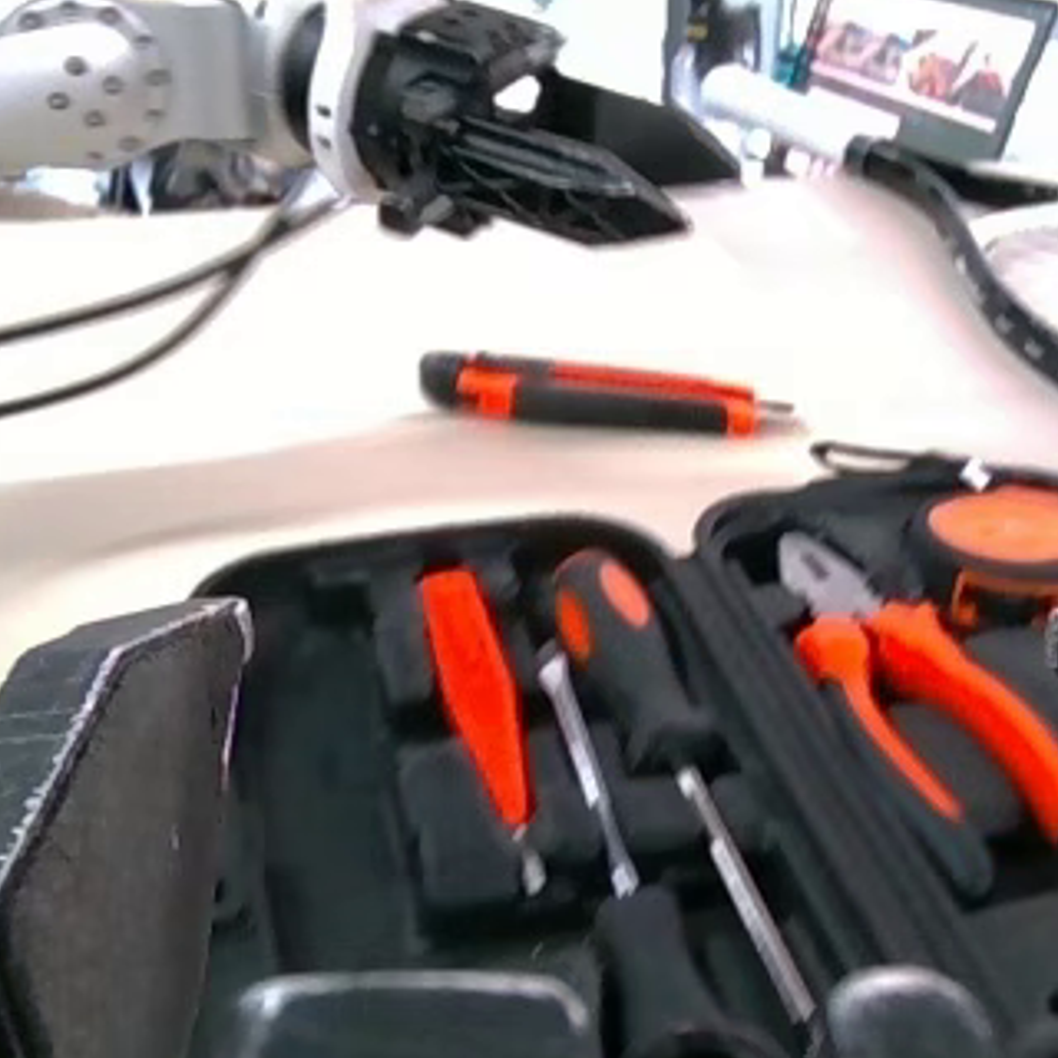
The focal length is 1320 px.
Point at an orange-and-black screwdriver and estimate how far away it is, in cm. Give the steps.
Pixel: (467, 381)
Opposite edges: (419, 380), (791, 414)
Size in pixels = √((791 - 419)² + (414 - 380)²) = 374 px
Real size ≈ 14.8 cm
Depth = focal length × real size / size in pixels = 1320 × 14.8 / 374 = 52.2 cm
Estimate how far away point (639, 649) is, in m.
0.347
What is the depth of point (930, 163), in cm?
75.5
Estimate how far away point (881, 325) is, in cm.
61.2
